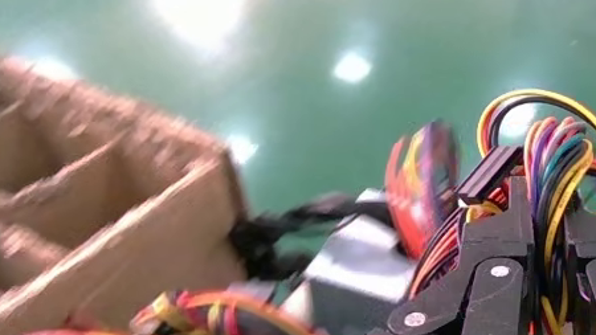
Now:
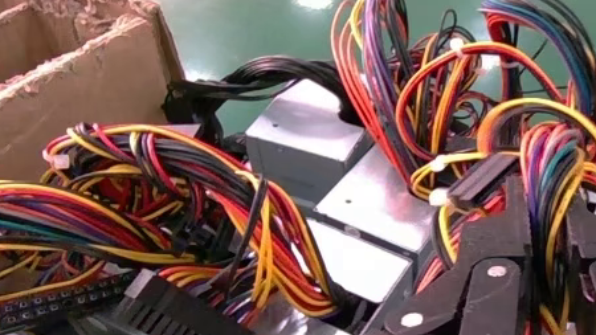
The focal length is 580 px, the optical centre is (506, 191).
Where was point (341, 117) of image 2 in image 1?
[394, 251]
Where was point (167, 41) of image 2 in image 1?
[234, 175]
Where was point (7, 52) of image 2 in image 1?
[92, 189]
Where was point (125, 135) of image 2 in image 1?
[204, 309]
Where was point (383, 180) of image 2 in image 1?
hidden
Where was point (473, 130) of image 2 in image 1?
hidden
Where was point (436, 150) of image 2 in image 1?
hidden
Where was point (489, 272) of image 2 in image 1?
on the gripper
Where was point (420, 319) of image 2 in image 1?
on the gripper
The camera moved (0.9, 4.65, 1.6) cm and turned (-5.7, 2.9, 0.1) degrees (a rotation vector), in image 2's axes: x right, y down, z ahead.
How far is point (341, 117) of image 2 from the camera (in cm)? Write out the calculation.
Match in image 1: (394, 251)
Lens distortion: small
Corrected for the turn = (394, 251) rotated by (5.7, -2.9, -0.1) degrees = (364, 194)
Parallax in y = 194 − 117 = 77 px
Pixels from centre = 194 − 191 = 3 px
Depth = (focal length × move down − pixels from centre × move ahead) / parallax = (580 × 4.65 − 3 × 1.6) / 77 = (2697 − 4.8) / 77 = 2692.2 / 77 = 35.0 cm
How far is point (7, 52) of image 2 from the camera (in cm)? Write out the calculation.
Match in image 1: (92, 189)
Lens distortion: too large to triangulate
Depth by eye ≈ 34.2 cm
